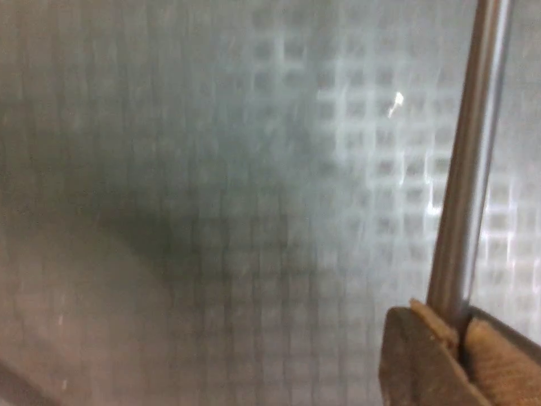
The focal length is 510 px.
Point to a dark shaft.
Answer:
(468, 186)

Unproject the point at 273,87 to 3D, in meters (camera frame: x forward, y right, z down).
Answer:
(0.181, 0.001, -0.041)

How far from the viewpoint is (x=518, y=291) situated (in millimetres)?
201

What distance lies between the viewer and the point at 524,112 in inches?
7.60

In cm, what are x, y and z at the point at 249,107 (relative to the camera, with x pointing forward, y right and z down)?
(18.1, -0.8, -3.4)

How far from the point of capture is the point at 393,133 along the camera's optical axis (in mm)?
188

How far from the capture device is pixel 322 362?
198mm

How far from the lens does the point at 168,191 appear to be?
0.594 ft

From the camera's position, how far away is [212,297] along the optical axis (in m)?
0.188

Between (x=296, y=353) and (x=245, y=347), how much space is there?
2.0 cm

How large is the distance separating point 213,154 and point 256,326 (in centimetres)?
6.6

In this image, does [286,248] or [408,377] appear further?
[286,248]

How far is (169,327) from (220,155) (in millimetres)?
67

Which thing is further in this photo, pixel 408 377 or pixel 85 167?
pixel 85 167

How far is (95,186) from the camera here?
17.8 cm

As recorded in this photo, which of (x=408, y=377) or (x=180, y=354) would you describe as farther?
(x=180, y=354)

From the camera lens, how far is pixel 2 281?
178 mm

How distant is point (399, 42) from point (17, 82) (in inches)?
5.21
